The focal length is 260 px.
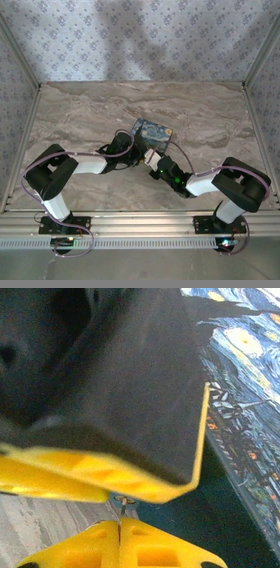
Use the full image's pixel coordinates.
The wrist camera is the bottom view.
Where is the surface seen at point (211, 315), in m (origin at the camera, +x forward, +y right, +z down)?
(0.146, 0.038, -0.060)

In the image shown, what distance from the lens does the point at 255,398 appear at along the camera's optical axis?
117mm

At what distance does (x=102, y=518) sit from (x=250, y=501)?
8.0 cm

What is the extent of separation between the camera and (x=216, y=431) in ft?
0.313

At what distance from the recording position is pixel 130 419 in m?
0.037

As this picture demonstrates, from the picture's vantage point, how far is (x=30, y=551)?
0.115 m

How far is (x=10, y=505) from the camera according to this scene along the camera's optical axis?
0.400 feet

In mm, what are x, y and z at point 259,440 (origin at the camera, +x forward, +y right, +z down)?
(102, 44, 5)

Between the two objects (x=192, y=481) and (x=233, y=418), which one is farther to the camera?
(x=233, y=418)

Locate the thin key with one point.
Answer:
[122, 509]

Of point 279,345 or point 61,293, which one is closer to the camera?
point 61,293

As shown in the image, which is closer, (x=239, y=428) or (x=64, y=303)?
(x=64, y=303)

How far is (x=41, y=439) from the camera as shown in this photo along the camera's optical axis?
0.109ft

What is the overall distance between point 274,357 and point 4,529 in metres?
0.161

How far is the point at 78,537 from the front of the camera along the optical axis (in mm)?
76

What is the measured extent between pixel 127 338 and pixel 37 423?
0.065ft

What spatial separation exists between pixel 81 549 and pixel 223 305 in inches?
5.99

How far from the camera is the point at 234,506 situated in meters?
0.085
